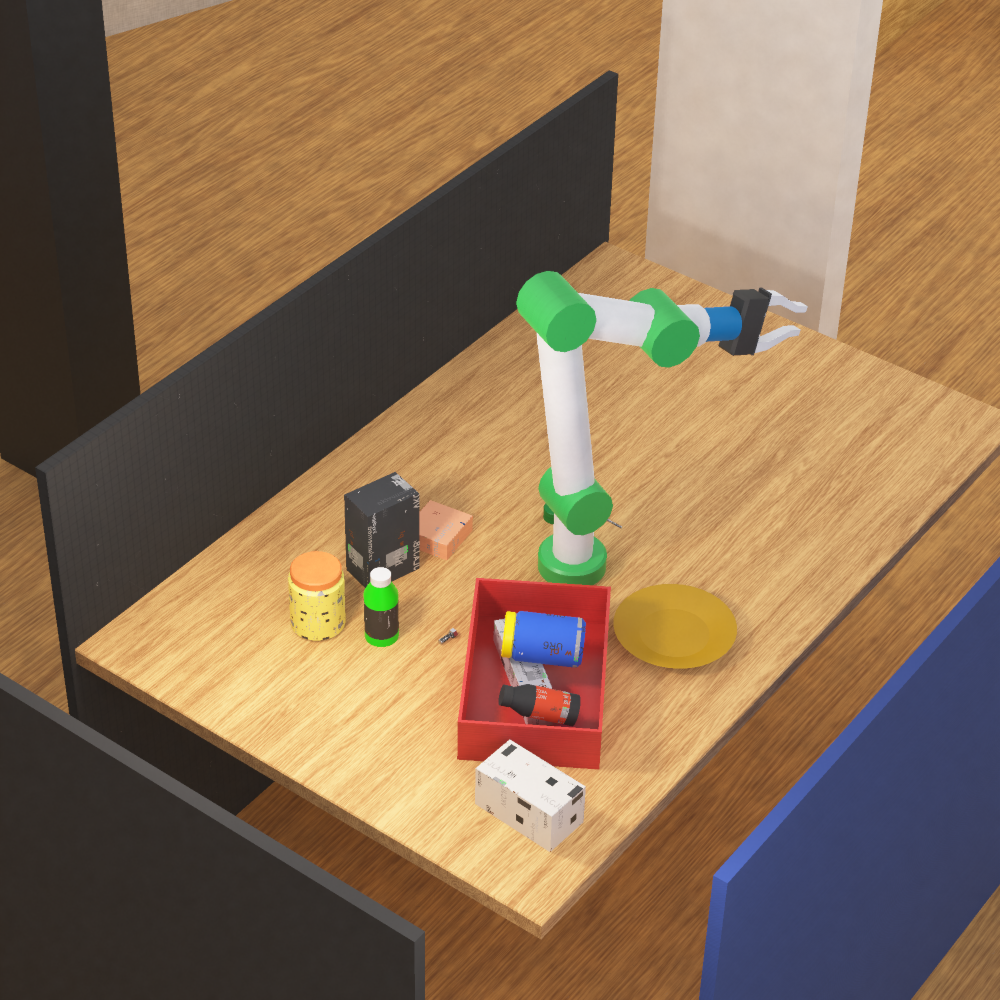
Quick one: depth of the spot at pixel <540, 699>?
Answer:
3.31 metres.
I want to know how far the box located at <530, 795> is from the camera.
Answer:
3.19 metres.
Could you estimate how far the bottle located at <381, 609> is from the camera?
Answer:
3.46 metres.
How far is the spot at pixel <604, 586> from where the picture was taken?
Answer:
3.51 metres.
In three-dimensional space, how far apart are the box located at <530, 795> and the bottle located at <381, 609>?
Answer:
0.42 metres.
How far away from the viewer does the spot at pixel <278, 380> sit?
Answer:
3.64 metres.
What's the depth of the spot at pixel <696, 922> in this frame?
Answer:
3.92 metres.
